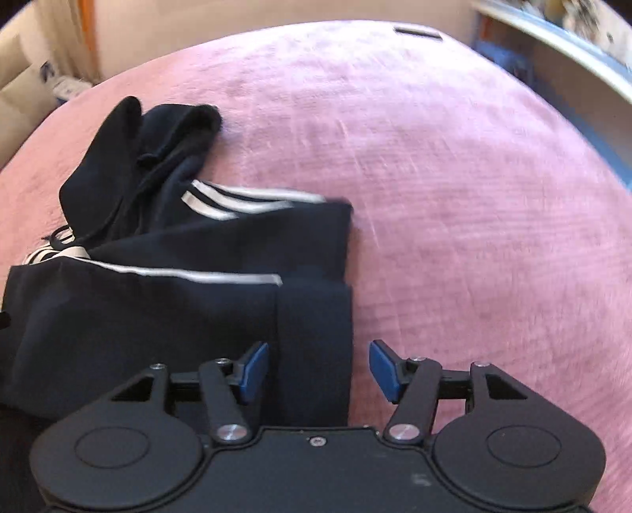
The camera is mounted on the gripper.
What is the distance between the surface at 266,57 and the surface at 341,147, measured point to point?
Answer:
0.469 m
Measure how far the surface at 426,405 and the surface at 316,176 are from each other.
Answer:
0.261 m
Estimate the real-world distance between the surface at 514,437 and the surface at 541,143.
Answer:
0.488 m
depth from camera for the surface at 541,143
Answer:
0.334 m
How far is the surface at 266,57 from me, looking through this camera?
Answer:
0.547 m
I want to know how far the surface at 341,147 is from the camera.
Answer:
0.312 m
